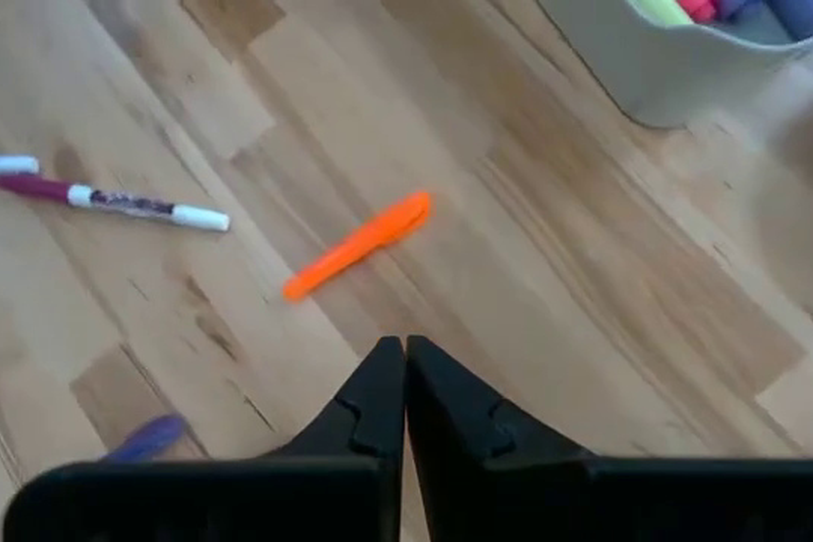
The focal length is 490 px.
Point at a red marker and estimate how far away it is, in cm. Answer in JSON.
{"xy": [76, 194], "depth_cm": 26.4}
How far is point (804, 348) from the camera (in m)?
0.224
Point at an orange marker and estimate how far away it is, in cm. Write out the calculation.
Pixel: (401, 219)
Edge pixels: (283, 293), (431, 200)
Size in pixels = sqrt((431 - 283)**2 + (293 - 200)**2) = 175 px
Real size ~ 8.9 cm
Depth = focal length * real size / size in pixels = 490 * 8.9 / 175 = 24.9 cm
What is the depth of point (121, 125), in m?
0.278
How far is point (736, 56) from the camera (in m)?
0.175
